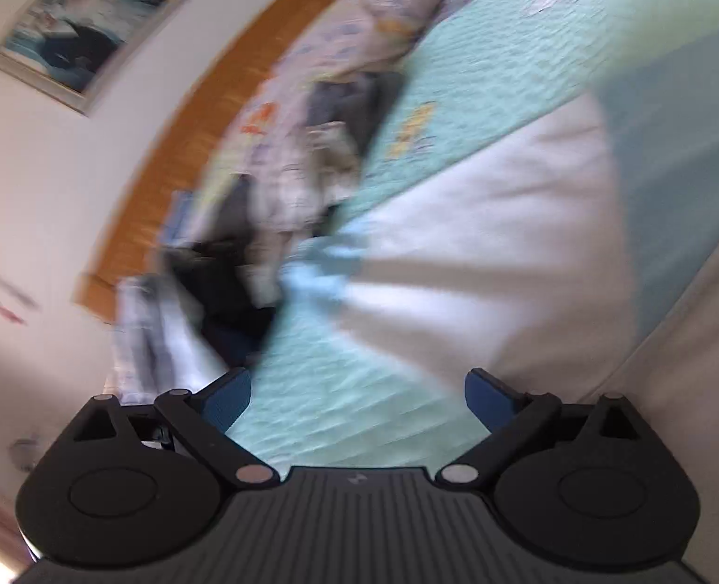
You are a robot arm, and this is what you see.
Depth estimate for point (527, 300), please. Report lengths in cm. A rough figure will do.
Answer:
roughly 14 cm
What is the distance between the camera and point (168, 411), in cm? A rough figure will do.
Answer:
roughly 7 cm
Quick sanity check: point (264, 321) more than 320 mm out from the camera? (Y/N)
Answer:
Y
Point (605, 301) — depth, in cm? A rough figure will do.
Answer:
roughly 10 cm
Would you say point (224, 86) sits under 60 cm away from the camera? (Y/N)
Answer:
N
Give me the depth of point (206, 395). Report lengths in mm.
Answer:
roughly 95 mm
